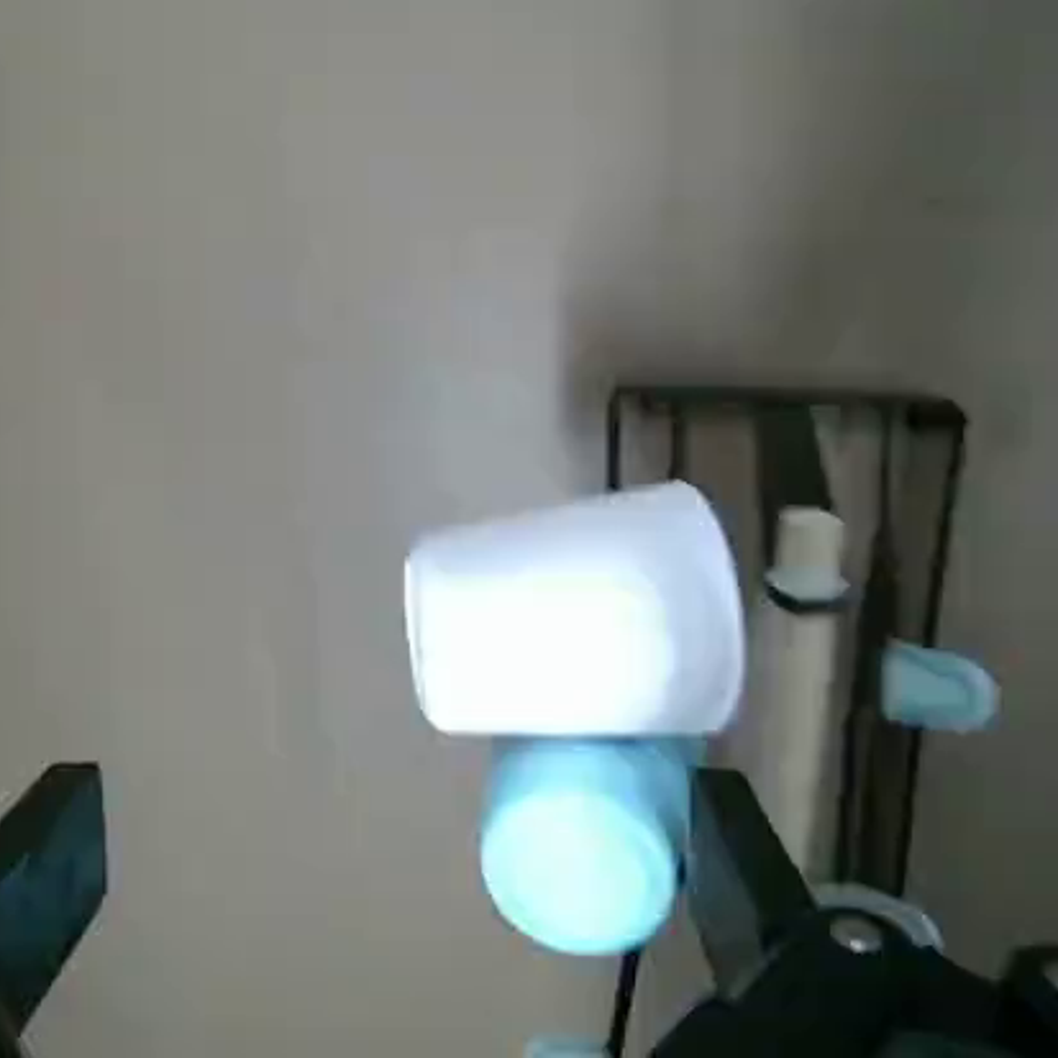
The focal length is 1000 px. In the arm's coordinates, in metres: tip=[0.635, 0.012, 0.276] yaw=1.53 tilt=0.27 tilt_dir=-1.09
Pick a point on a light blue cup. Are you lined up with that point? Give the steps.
Light blue cup: pixel (585, 833)
Where the gripper would land: (546, 513)
Error right in the image: about 0.017 m
Error up in the image: about -0.087 m
Image right, in the arm's axes = (cos(yaw), sin(yaw)) = (cos(1.53), sin(1.53)) = (0.041, 0.999)
Image up, in the arm's axes = (-sin(yaw), cos(yaw)) = (-0.999, 0.041)
Move = error right * image right + error up * image up = 0.017 * (0.041, 0.999) + (-0.087) * (-0.999, 0.041) = (0.088, 0.013) m
Target = tip + move = (0.635, 0.012) + (0.088, 0.013) = (0.723, 0.025) m
Distance to move = sqrt(0.088^2 + 0.013^2) = 0.089 m
Lined up (within 0.02 m)? 0.089 >= 0.02, so no
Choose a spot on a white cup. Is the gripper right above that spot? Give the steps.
White cup: pixel (580, 621)
Where the gripper would land: (546, 513)
Error right in the image: about 0.013 m
Error up in the image: about -0.022 m
Image right, in the arm's axes = (cos(yaw), sin(yaw)) = (cos(1.53), sin(1.53)) = (0.041, 0.999)
Image up, in the arm's axes = (-sin(yaw), cos(yaw)) = (-0.999, 0.041)
Move = error right * image right + error up * image up = 0.013 * (0.041, 0.999) + (-0.022) * (-0.999, 0.041) = (0.023, 0.012) m
Target = tip + move = (0.635, 0.012) + (0.023, 0.012) = (0.658, 0.024) m
Distance to move = sqrt(0.023^2 + 0.012^2) = 0.026 m
Lined up (within 0.02 m)? 0.026 >= 0.02, so no
